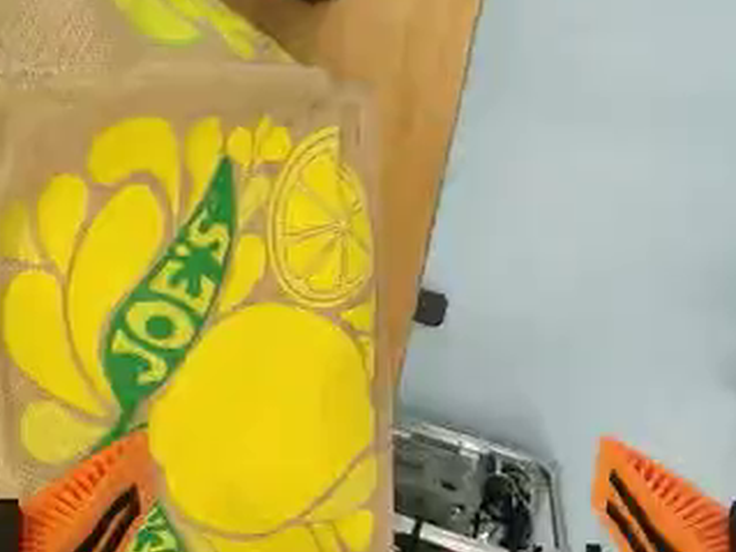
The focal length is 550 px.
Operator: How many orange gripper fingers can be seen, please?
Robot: There are two orange gripper fingers.
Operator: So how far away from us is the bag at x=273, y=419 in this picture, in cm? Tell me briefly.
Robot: About 38.6 cm from the camera.
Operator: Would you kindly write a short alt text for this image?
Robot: Orange gripper fingers near a brown package with a yellow citrus design.
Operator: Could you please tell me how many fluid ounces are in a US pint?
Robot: 16 US fluid ounces
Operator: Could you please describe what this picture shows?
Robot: A brown package printed with yellow lemon-like shapes and a green leaf reading "JOE'S" lies on a wooden surface, with a pale blue-grey area and some metallic equipment to the right and two orange gripper fingers at the bottom.
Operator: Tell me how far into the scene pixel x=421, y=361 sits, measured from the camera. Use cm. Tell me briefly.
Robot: Its depth is about 121.0 cm.
